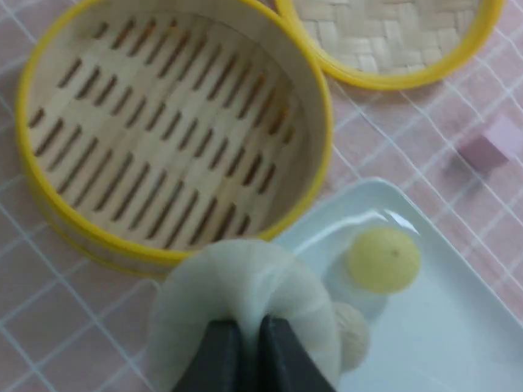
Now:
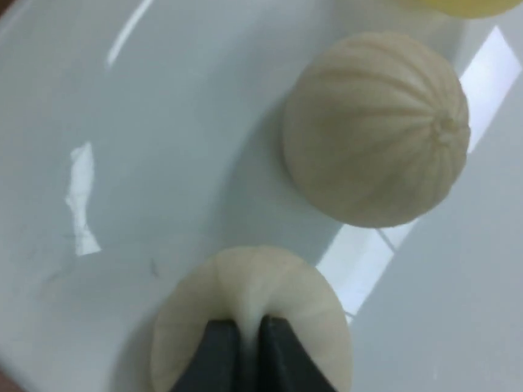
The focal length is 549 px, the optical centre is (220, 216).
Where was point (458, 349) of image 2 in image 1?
out of view
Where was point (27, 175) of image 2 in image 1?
hidden
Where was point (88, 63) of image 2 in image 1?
hidden
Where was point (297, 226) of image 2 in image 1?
hidden
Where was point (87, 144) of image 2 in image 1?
hidden
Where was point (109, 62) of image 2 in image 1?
hidden
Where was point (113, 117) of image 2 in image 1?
hidden
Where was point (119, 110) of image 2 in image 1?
hidden
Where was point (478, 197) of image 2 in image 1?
[398, 375]
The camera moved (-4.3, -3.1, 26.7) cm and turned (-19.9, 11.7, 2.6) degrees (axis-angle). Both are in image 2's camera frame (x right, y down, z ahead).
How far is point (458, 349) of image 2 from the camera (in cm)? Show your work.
In image 1: out of view, so can't triangulate
Estimated depth ≈ 19.0 cm
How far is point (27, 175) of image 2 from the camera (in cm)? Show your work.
In image 1: hidden, so can't triangulate
Estimated depth ≈ 11.8 cm
